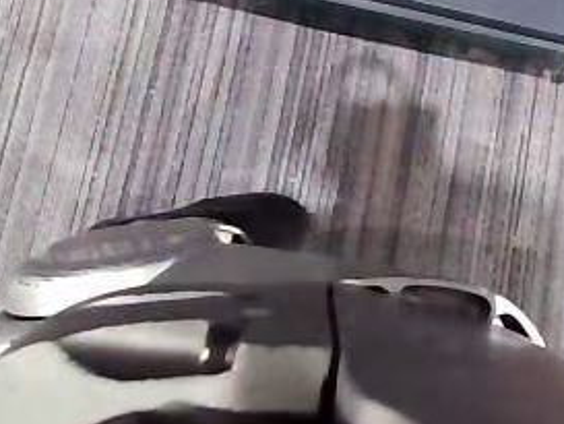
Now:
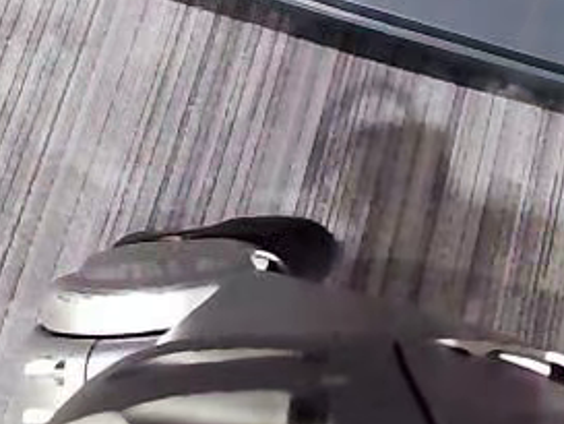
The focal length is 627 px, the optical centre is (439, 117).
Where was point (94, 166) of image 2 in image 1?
[57, 156]
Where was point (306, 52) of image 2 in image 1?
[266, 28]
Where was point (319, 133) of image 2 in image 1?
[284, 109]
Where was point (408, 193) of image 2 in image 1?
[376, 162]
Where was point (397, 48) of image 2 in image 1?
[354, 18]
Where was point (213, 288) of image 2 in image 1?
[172, 260]
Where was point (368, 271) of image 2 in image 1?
[342, 240]
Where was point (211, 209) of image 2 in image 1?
[181, 192]
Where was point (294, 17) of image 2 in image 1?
out of view
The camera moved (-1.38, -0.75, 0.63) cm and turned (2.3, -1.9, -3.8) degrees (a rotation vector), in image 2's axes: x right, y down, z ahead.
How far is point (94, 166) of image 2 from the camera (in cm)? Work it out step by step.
Match in image 1: (57, 156)
Lens distortion: small
Corrected for the turn = (57, 156) rotated by (-2.3, 1.9, 3.8) degrees = (82, 156)
Disparity in x = 82 - 94 = -12 px
Pixels from centre = 82 - 439 = -357 px
Depth = (focal length · move right - pixels from centre · move ahead) / disparity = (627 · (-1.38) - (-357) · 0.63) / (-12) = (-865.26 - (-224.91)) / (-12) = -640.35 / (-12) = 53.4 cm
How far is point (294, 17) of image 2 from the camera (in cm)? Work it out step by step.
Match in image 1: out of view, so can't triangulate
Estimated depth ≈ 58.1 cm
